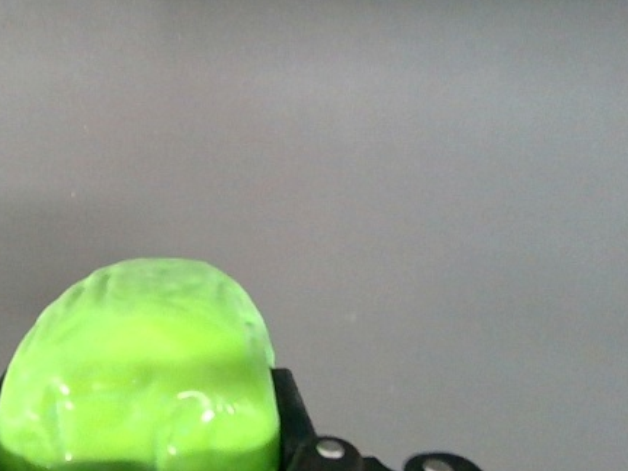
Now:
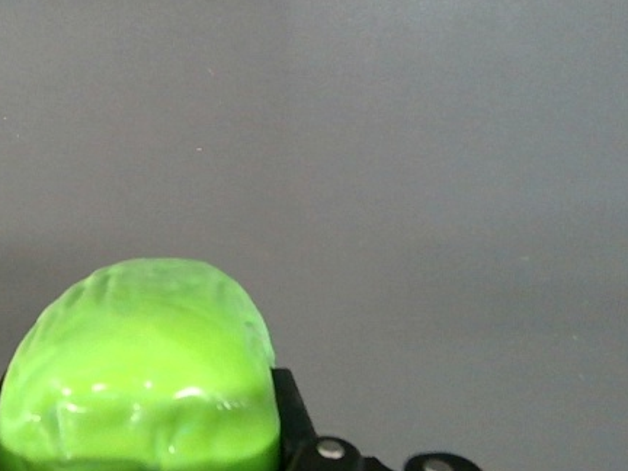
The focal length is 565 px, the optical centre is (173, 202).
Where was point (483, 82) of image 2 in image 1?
[321, 161]
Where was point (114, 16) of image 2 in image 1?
[5, 71]
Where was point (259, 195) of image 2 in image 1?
[122, 238]
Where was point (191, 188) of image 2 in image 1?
[63, 226]
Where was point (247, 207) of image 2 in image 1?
[111, 247]
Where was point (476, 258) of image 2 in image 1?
[307, 312]
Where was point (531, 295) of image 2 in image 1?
[354, 349]
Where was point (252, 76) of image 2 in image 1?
[121, 135]
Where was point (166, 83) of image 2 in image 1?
[47, 134]
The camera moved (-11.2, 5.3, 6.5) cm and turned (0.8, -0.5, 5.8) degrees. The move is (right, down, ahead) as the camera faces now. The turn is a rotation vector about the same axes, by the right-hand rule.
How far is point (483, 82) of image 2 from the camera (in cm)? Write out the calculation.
In image 1: (321, 161)
Lens distortion: small
With the camera's turn undone = (321, 161) rotated by (-0.8, 0.5, -5.8) degrees = (322, 154)
Parallax in x = 322 − 483 = -161 px
Pixels from centre = 322 − 173 = 149 px
Depth = (focal length × move right − pixels from centre × move ahead) / parallax = (565 × (-11.2) − 149 × 6.5) / (-161) = (-6328 − 968.5) / (-161) = -7296.5 / (-161) = 45.3 cm
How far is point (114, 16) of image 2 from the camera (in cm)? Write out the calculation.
In image 1: (5, 71)
Lens distortion: small
With the camera's turn undone = (5, 71) rotated by (-0.8, 0.5, -5.8) degrees = (-1, 97)
Parallax in x = -1 − 114 = -115 px
Pixels from centre = -1 − 173 = -174 px
Depth = (focal length × move right − pixels from centre × move ahead) / parallax = (565 × (-11.2) − (-174) × 6.5) / (-115) = (-6328 − (-1131)) / (-115) = -5197 / (-115) = 45.2 cm
